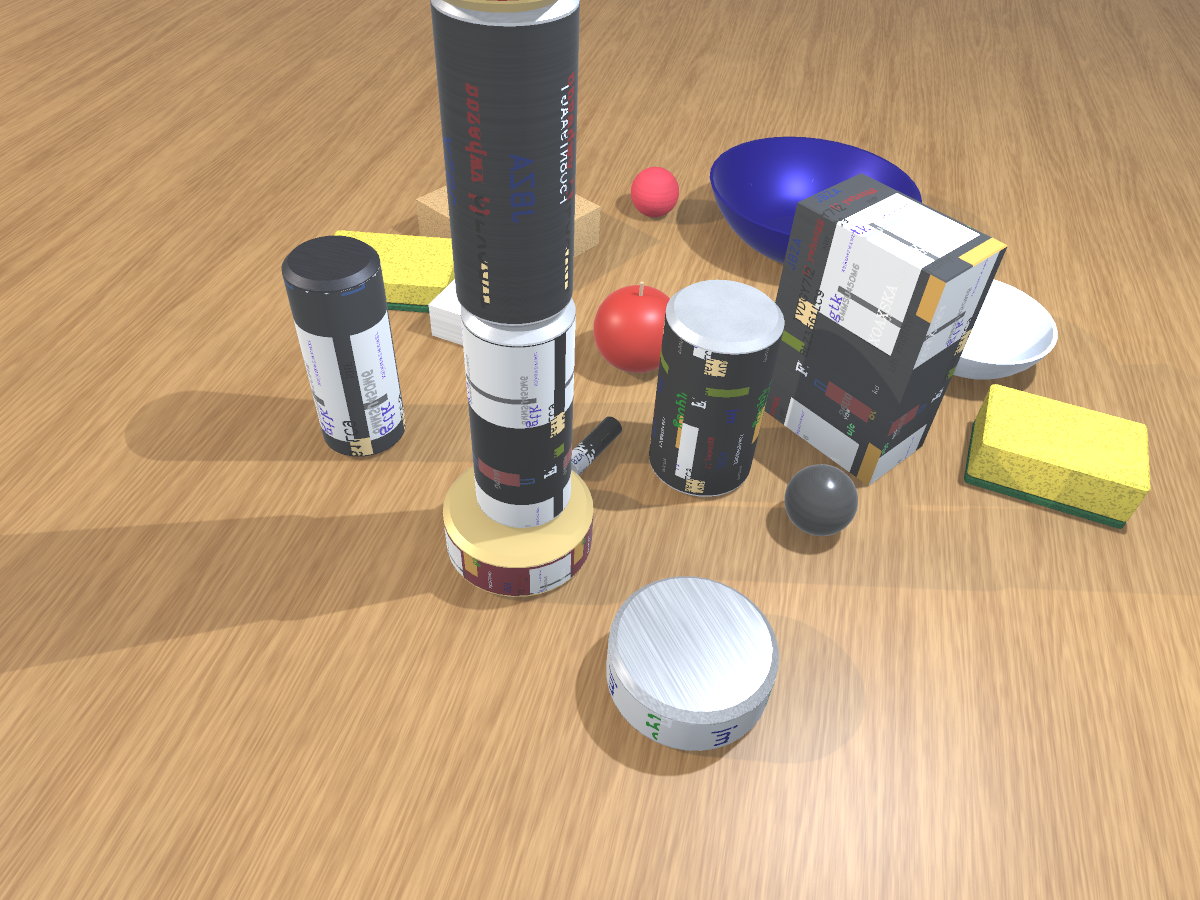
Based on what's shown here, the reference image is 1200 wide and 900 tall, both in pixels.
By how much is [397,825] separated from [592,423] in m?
0.284

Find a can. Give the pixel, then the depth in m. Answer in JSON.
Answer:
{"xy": [521, 416], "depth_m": 0.418}

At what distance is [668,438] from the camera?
52.6cm

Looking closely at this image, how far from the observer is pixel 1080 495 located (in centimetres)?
54.0

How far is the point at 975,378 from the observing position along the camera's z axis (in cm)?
62.6

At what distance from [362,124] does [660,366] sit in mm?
549

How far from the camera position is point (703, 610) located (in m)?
0.448

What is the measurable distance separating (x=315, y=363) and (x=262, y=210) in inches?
13.05

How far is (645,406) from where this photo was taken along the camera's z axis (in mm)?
608

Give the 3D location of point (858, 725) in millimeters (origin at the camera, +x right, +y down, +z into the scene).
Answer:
(131, 140, 445)

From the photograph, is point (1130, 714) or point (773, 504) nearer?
point (1130, 714)

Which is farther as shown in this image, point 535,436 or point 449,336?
point 449,336

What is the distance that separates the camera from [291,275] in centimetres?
47.3

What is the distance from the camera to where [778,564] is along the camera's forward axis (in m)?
0.516

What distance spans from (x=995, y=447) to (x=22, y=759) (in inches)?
21.74

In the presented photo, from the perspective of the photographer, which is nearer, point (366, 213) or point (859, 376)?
point (859, 376)

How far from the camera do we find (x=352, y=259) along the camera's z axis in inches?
19.02

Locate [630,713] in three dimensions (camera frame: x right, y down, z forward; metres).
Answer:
(0.015, 0.129, 0.429)

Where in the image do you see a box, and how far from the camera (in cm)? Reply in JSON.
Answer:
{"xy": [874, 321], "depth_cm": 50.0}
